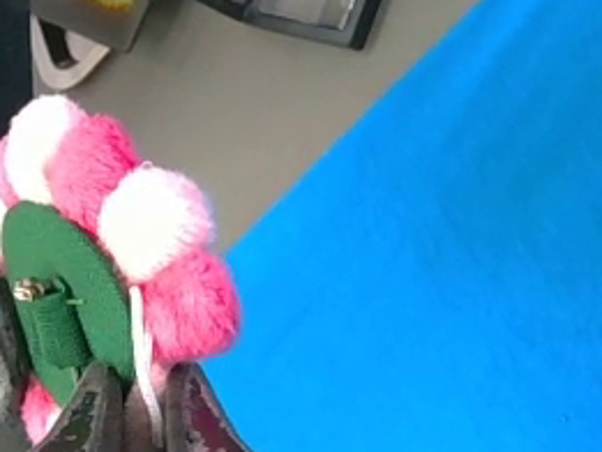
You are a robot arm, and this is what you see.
Operator: How far back from the lens is pixel (575, 400), in cm?
Robot: 31.6 centimeters
Operator: I'm checking: pixel (347, 84) further than 60 centimeters from the camera? True or false?
Robot: False
Operator: Which lies at the greater depth: pixel (289, 104) or pixel (550, 280)?
Robot: Pixel (289, 104)
Operator: Pixel (197, 393) is how far from the camera, in cm?
Robot: 12.5 centimeters
Operator: Camera-to-pixel (439, 413) range, in cm?
Robot: 34.6 centimeters
Operator: Roughly how far is pixel (347, 84) from pixel (289, 104) in the actual scene, in cm?
Robot: 3.3 centimeters
